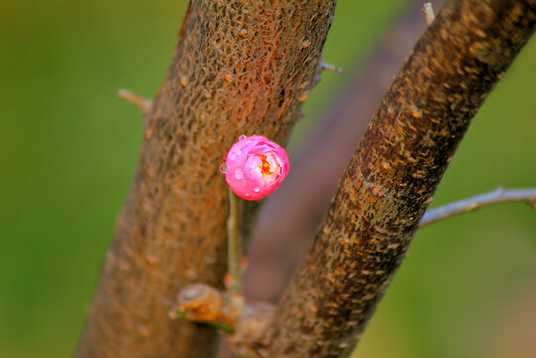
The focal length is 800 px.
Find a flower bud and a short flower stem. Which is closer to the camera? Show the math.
Flower bud: pixel (255, 167), depth ≈ 14.0 cm
Short flower stem: pixel (234, 247), depth ≈ 16.6 cm
Comparison: 14.0 < 16.6
Closer to the camera: flower bud
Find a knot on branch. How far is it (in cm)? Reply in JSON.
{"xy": [224, 314], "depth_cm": 17.5}
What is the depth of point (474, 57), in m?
0.124
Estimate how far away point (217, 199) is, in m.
0.162
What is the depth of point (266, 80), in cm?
14.5
